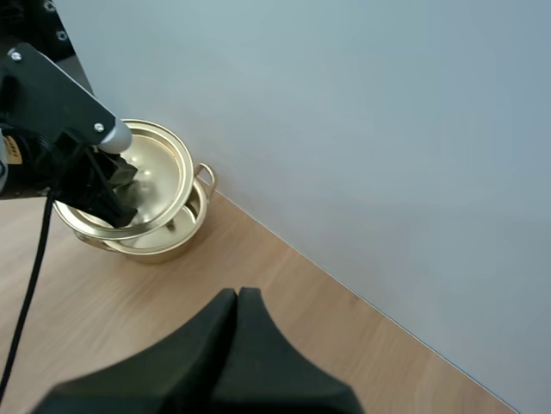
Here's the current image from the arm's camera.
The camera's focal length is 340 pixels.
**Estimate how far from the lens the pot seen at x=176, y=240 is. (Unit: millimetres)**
The picture puts the pot seen at x=176, y=240 at a depth of 472 mm.

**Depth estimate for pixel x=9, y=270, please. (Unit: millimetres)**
Pixel x=9, y=270 is at a depth of 494 mm.

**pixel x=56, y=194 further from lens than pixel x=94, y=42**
No

